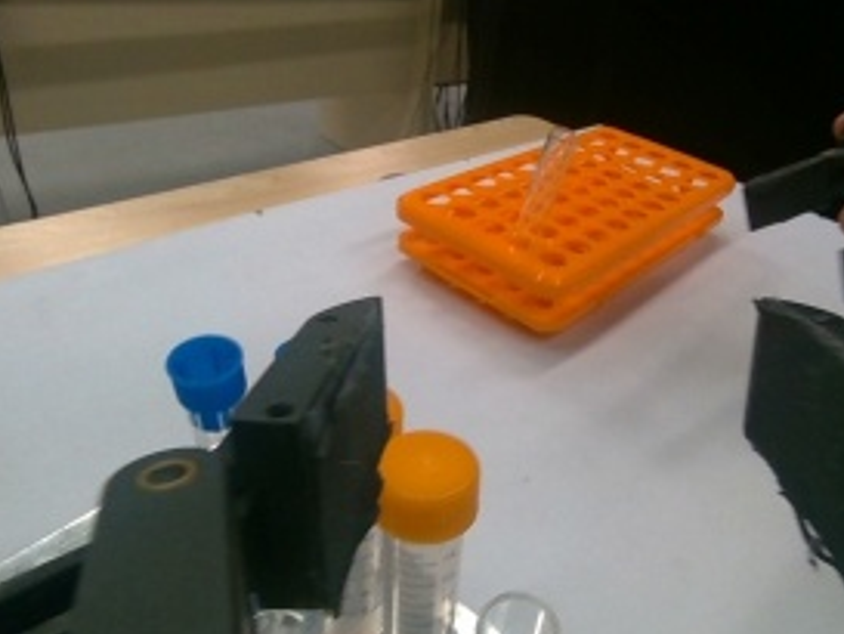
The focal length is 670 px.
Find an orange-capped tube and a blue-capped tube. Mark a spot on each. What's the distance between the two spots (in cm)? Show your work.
Orange-capped tube: pixel (428, 561), depth ≈ 12.7 cm
Blue-capped tube: pixel (205, 381), depth ≈ 14.7 cm
Difference across the image ≈ 6.1 cm
Depth difference = 14.7 - 12.7 = 2.0 cm
Distance = √(difference across the image² + depth difference²) = √(6.1² + 2.0²) = 6.4 cm
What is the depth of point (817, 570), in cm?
27.9
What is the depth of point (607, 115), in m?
1.448
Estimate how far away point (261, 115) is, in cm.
237.9
